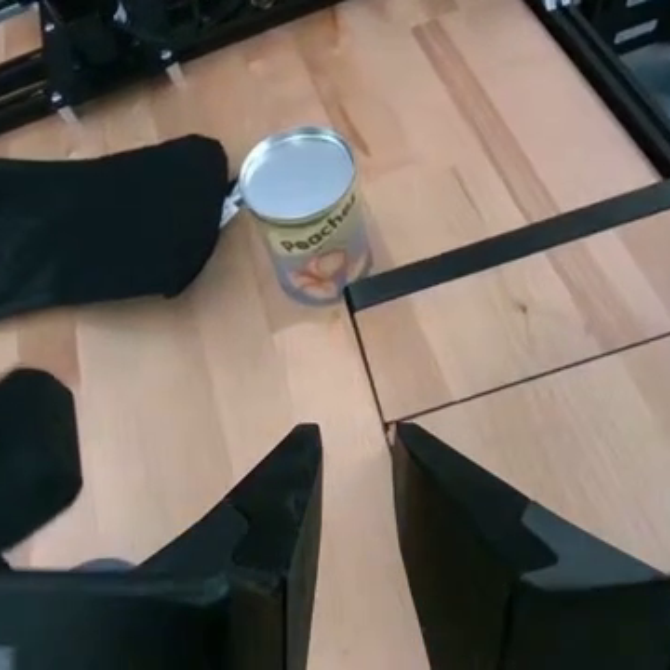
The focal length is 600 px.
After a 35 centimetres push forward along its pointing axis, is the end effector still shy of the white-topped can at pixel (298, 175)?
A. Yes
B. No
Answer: B. No
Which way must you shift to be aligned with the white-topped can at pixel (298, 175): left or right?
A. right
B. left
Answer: B. left
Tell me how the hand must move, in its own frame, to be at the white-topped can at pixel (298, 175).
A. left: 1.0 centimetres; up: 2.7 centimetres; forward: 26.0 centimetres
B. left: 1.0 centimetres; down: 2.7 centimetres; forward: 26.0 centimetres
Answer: A. left: 1.0 centimetres; up: 2.7 centimetres; forward: 26.0 centimetres
